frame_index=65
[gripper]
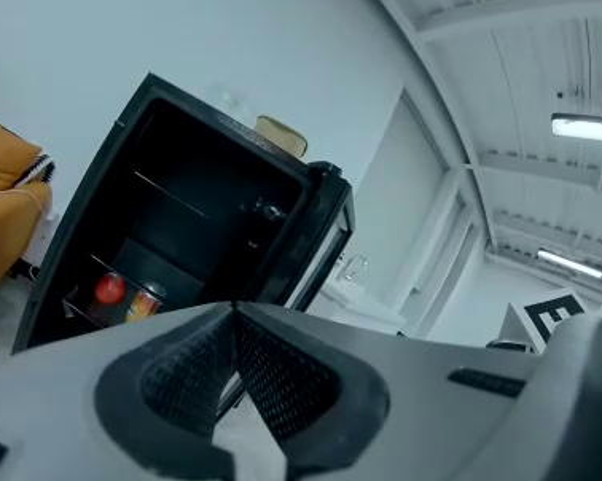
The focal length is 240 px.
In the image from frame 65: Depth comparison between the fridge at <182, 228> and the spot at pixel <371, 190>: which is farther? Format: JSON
{"answer": "spot at pixel <371, 190>"}
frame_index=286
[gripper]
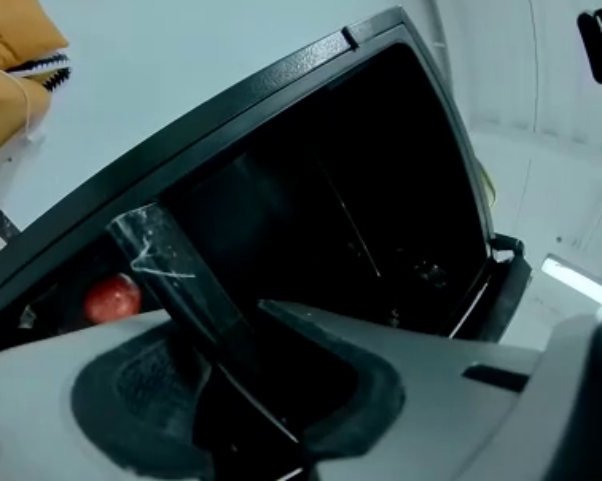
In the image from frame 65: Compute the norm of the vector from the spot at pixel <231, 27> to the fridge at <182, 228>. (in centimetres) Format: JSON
{"answer_cm": 101.0}
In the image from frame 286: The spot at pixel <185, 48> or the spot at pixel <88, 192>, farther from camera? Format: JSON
{"answer": "spot at pixel <185, 48>"}
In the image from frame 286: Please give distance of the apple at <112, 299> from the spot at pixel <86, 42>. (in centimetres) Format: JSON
{"answer_cm": 75.8}
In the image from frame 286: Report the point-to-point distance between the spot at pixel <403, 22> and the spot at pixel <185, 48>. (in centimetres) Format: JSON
{"answer_cm": 70.9}
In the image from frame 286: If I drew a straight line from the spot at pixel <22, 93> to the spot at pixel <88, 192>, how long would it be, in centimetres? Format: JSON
{"answer_cm": 56.8}
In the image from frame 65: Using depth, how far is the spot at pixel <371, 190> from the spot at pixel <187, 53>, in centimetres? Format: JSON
{"answer_cm": 174.5}
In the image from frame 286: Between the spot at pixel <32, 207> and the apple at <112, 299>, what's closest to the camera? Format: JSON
{"answer": "apple at <112, 299>"}
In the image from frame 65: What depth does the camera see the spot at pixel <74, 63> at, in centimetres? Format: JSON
{"answer_cm": 49.9}
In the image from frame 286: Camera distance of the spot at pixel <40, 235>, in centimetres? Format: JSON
{"answer_cm": 9.2}
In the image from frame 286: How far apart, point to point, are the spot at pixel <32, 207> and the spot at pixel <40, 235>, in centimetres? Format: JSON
{"answer_cm": 80.3}
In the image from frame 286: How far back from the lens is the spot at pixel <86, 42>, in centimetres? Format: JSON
{"answer_cm": 35.6}
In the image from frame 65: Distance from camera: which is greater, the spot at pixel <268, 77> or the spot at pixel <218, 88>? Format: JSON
{"answer": "spot at pixel <268, 77>"}
